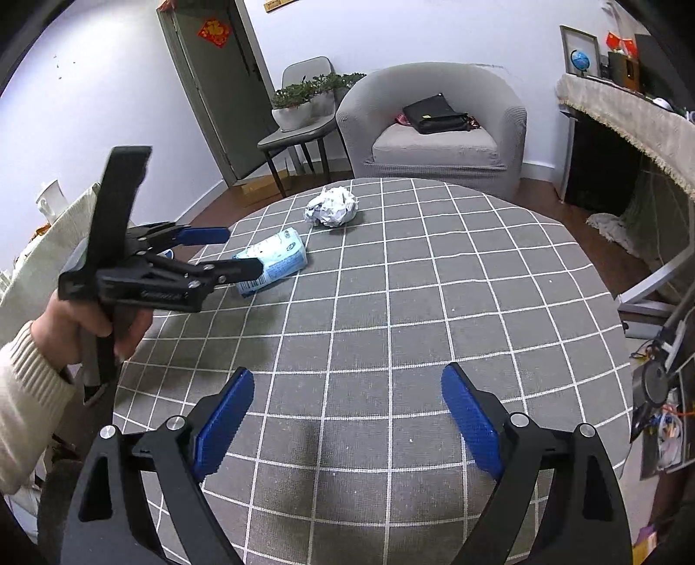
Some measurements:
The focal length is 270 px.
Q1. Is the spot at (528, 398) more in the foreground than the spot at (493, 148)?
A1. yes

Q2. nearer the camera? the spot at (484, 340) or the spot at (373, 265)
A2. the spot at (484, 340)

Q3. Say the depth of the spot at (255, 94).
A3. 204.4 centimetres

Q4. Which is closer to where the photo was taken from, the spot at (352, 192) or the spot at (230, 141)?
A4. the spot at (352, 192)

Q5. If you stretched a string from the spot at (373, 265) straight to the spot at (493, 148), how long would it be?
A5. 87.4 centimetres

Q6. How far does the spot at (484, 340) sit from the spot at (528, 398)?
A6. 5.0 centimetres

Q7. How far are the spot at (230, 141) and the spot at (352, 192) from each other?
A7. 239.0 centimetres

